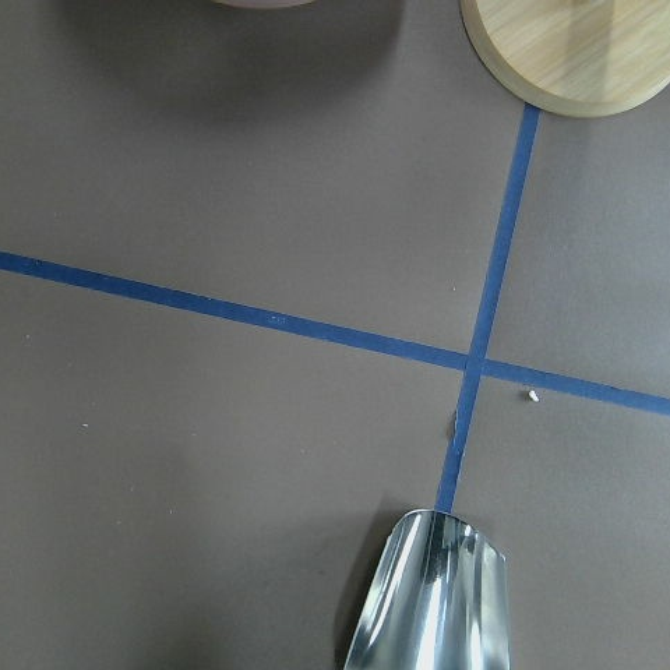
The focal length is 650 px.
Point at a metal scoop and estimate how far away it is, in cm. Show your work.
Pixel: (434, 613)
Endpoints: (370, 590), (505, 590)
Apparent size = 505 - 370 = 135 px
Actual size ≈ 8.0 cm
Distance from the camera = focal length × actual size / apparent size = 650 × 8.0 / 135 = 38.5 cm
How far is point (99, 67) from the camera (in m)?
0.368
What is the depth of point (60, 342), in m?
0.366
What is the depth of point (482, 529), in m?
0.384
